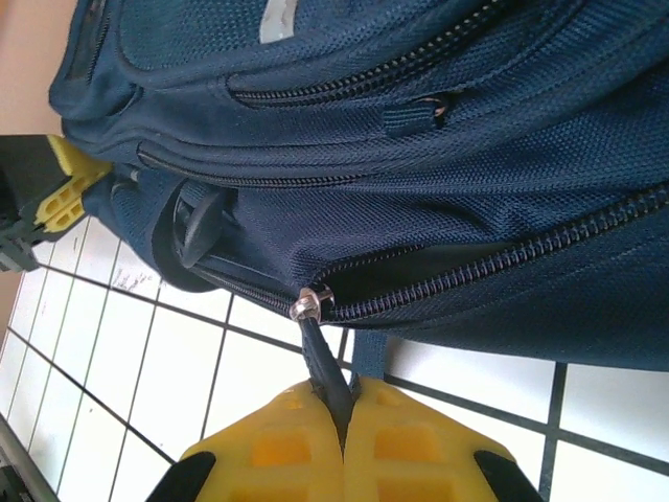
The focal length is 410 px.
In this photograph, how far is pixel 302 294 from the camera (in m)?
0.11

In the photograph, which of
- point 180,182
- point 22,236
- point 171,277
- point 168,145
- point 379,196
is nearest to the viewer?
point 379,196

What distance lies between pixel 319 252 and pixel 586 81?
68mm

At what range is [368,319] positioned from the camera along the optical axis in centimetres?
10.2

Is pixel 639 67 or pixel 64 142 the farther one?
pixel 64 142

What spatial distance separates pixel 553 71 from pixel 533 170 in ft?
0.06

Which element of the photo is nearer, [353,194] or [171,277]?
[353,194]

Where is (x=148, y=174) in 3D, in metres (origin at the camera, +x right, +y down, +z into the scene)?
(-0.083, -0.036, 0.183)

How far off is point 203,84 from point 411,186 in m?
0.06

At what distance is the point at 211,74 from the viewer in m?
0.10

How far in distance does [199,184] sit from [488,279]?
10.4 cm

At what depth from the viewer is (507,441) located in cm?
15.6

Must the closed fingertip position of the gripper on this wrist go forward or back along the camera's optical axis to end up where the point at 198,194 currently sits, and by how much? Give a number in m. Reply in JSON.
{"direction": "forward", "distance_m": 0.054}

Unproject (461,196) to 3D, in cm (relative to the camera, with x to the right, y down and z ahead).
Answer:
(2.8, -1.3, 9.1)

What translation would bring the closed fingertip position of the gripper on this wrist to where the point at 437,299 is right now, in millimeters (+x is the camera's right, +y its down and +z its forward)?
(22, -24, 2)

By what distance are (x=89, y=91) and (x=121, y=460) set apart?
11.07 inches

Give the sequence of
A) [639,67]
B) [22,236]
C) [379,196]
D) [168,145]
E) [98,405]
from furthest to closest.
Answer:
[98,405]
[22,236]
[168,145]
[379,196]
[639,67]

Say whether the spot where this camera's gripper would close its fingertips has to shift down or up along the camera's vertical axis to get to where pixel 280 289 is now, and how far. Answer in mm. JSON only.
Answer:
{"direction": "up", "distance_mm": 24}

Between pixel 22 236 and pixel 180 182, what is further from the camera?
pixel 22 236

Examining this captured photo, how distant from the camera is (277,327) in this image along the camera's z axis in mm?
246

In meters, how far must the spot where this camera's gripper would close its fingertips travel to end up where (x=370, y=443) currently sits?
0.03

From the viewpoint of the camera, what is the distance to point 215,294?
0.29 m

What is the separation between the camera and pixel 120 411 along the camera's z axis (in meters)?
0.34

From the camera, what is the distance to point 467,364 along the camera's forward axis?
0.17m

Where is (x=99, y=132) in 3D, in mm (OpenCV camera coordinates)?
(-113, -59, 197)

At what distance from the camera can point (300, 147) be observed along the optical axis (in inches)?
4.02

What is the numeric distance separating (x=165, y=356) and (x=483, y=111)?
0.30 meters
